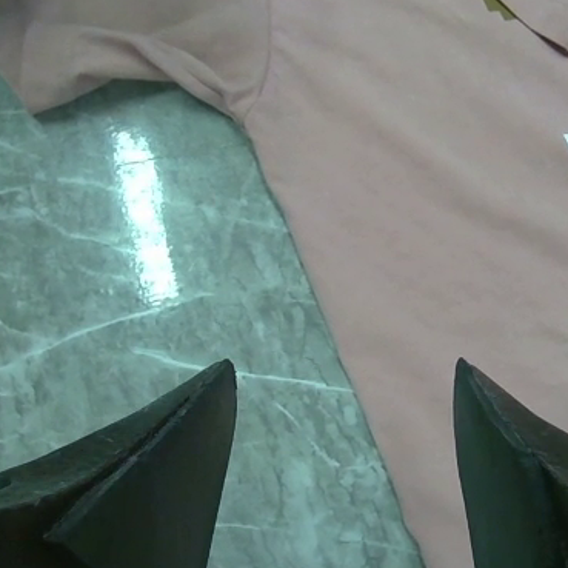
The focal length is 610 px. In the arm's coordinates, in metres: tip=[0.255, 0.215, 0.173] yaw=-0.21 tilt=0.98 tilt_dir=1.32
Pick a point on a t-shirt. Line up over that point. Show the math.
T-shirt: pixel (551, 153)
Where the gripper would land: (338, 371)
Error right in the image ≈ 0.115 m
Error up in the image ≈ 0.118 m
Image right, in the arm's axes = (cos(yaw), sin(yaw)) = (cos(-0.21), sin(-0.21)) = (0.978, -0.208)
Image up, in the arm's axes = (-sin(yaw), cos(yaw)) = (0.208, 0.978)
Move = error right × image right + error up × image up = 0.115 × (0.978, -0.208) + 0.118 × (0.208, 0.978) = (0.137, 0.091) m
Goal = tip + move = (0.255, 0.215) + (0.137, 0.091) = (0.392, 0.306) m
Distance to move = √(0.137² + 0.091²) = 0.164 m
Lined up already (within 0.02 m)? 0.164 ≥ 0.02, so no
